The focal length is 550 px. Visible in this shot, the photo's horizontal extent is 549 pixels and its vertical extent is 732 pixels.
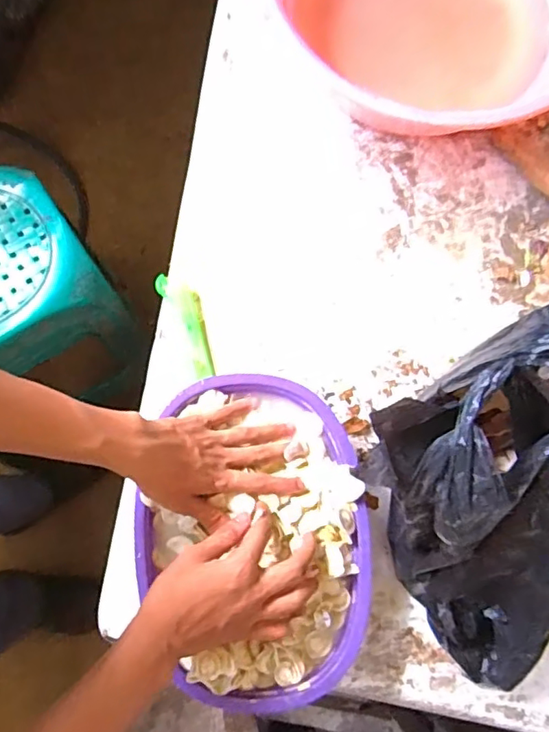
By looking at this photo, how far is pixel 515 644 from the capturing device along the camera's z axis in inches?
20.06

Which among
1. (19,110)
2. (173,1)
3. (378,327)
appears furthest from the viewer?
(173,1)

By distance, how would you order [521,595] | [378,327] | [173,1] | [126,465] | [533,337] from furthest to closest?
[173,1] → [378,327] → [521,595] → [126,465] → [533,337]

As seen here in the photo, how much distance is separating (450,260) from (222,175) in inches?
12.18

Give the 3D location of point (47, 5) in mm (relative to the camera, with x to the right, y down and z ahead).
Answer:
(-571, -899, 1340)

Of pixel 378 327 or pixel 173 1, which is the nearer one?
pixel 378 327

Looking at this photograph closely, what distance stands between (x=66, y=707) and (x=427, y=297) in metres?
0.564

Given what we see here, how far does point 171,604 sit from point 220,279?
0.392 metres

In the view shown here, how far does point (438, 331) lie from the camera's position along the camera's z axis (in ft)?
2.243

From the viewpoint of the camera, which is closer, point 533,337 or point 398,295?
point 533,337

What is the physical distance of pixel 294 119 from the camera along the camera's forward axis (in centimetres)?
75.0

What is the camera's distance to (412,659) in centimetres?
58.4

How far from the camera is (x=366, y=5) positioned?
75.3cm

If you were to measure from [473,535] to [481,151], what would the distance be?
0.553 metres

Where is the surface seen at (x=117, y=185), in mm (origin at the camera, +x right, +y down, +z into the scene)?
(-406, -459, 1378)

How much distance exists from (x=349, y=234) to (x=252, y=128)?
7.97 inches

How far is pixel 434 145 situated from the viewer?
749mm

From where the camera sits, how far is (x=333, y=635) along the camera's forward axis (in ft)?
1.713

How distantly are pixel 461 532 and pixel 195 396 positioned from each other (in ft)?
0.930

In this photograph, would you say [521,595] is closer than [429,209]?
Yes

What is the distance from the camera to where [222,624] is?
43.9 cm

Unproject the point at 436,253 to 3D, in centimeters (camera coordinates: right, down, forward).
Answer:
(19.4, -13.7, 71.0)

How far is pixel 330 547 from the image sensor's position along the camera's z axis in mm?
522
